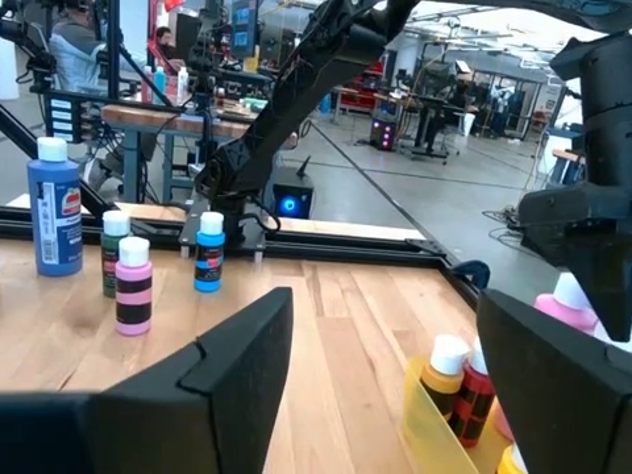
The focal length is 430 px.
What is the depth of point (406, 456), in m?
0.360
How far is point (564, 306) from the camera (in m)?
0.354
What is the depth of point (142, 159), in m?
1.807
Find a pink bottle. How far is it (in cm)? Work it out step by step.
Position in the image: (133, 269)
Opposite edges: (133, 237), (133, 335)
Span in the image = 335 - 237 = 98 px
Physical span ≈ 10.3 cm
Depth = focal length * physical span / span in the image = 430 * 10.3 / 98 = 45.2 cm
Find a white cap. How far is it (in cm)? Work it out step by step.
Position in the image: (449, 353)
Opposite edges: (444, 374), (453, 336)
Span in the image = sqrt((453 - 444)^2 + (374 - 336)^2) = 39 px
Physical span ≈ 3.2 cm
Depth = focal length * physical span / span in the image = 430 * 3.2 / 39 = 35.3 cm
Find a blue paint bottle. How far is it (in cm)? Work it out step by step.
Position in the image: (52, 171)
Opposite edges: (50, 138), (61, 275)
Span in the image = sqrt((61 - 50)^2 + (275 - 138)^2) = 137 px
Physical span ≈ 16.5 cm
Depth = focal length * physical span / span in the image = 430 * 16.5 / 137 = 51.8 cm
